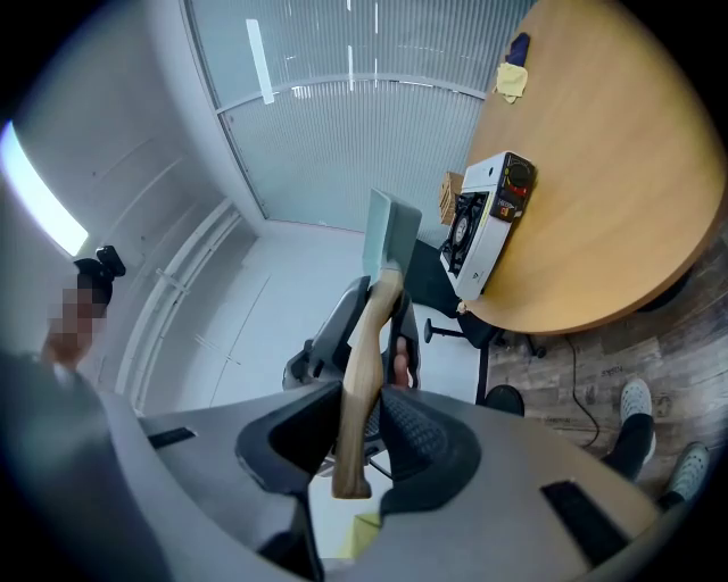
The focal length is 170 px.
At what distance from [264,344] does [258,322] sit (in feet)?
0.66

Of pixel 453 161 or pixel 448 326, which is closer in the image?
pixel 453 161

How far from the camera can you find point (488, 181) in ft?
0.89

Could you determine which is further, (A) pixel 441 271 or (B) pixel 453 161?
(A) pixel 441 271

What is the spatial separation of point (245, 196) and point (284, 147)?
70.0cm

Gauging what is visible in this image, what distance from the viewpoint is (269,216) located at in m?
1.46

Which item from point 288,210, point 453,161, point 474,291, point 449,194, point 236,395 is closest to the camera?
point 474,291

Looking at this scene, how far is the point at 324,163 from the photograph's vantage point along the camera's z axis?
91.8 centimetres

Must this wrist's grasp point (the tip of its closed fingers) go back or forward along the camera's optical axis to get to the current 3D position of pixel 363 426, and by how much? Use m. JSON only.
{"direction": "back", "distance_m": 0.022}

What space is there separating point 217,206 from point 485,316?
2.13 metres

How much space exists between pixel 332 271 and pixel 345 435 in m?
1.38

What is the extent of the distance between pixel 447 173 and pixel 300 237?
136.0 centimetres

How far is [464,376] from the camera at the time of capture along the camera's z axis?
45.29 inches

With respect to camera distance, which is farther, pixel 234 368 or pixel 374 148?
pixel 234 368

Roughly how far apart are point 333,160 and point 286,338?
1.27 metres

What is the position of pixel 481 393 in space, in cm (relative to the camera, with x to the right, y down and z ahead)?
(89.5, 76.1, 105.2)

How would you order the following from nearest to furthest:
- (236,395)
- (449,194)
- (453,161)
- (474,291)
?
(474,291), (449,194), (453,161), (236,395)

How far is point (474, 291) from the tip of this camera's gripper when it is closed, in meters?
0.38

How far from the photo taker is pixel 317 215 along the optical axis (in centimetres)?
133.2

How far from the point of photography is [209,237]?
4.341 feet

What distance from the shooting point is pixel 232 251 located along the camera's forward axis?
1560 mm

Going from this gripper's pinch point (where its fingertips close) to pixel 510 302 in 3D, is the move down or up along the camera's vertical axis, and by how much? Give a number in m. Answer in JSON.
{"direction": "up", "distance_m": 0.037}

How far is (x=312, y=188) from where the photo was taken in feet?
3.62

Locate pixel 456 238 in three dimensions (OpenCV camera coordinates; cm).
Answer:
(24.0, -14.6, 40.4)

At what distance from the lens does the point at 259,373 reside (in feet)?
3.71

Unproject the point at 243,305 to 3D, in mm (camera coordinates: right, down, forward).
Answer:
(-1060, 97, 1333)

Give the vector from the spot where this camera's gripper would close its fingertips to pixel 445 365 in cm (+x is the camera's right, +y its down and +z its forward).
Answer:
(62.4, 49.1, 107.8)
